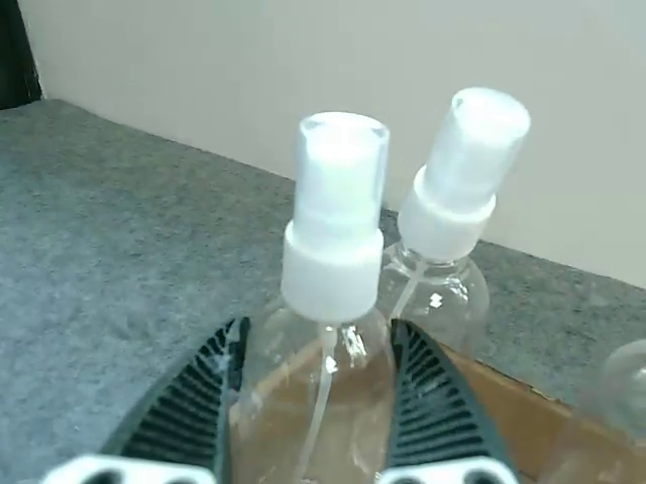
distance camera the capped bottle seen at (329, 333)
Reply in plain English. The camera is 10.8 cm from the capped bottle seen at (329, 333).
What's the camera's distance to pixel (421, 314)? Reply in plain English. Estimated at 13.6 cm.
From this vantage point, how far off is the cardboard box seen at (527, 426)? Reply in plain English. Roughly 17.0 cm.
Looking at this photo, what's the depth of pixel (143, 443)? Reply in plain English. 7.8 cm from the camera.
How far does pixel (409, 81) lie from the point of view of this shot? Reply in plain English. Roughly 31.2 cm from the viewpoint.
